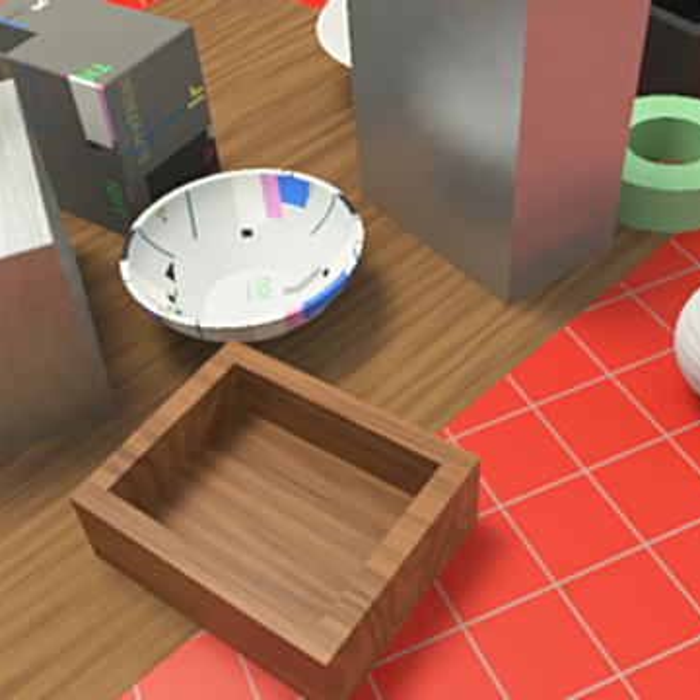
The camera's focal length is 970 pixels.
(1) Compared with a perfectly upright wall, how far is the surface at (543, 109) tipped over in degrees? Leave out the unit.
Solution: 0
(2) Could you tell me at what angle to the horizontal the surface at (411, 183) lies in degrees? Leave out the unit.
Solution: 90
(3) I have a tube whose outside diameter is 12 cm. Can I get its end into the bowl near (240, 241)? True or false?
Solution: False
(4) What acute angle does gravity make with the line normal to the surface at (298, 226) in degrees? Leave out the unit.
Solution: 49
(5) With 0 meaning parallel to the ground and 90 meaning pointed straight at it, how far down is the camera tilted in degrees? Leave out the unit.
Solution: 46
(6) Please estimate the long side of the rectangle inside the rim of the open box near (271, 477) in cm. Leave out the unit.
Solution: 7
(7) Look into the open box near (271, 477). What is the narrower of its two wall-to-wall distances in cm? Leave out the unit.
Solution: 6
